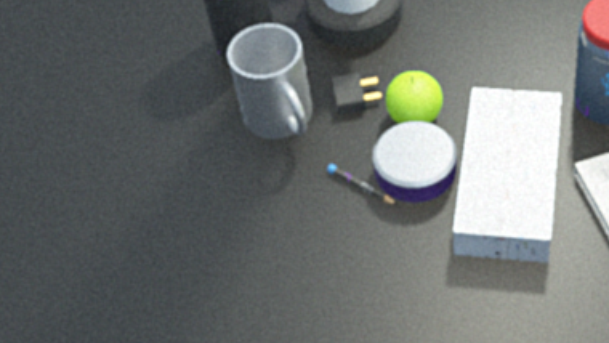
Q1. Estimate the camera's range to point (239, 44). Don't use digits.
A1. one hundred twenty-seven centimetres

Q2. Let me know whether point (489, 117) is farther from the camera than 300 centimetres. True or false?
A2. false

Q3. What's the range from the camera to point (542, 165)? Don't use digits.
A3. one hundred eighteen centimetres

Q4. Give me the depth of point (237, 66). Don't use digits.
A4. one hundred twenty-eight centimetres

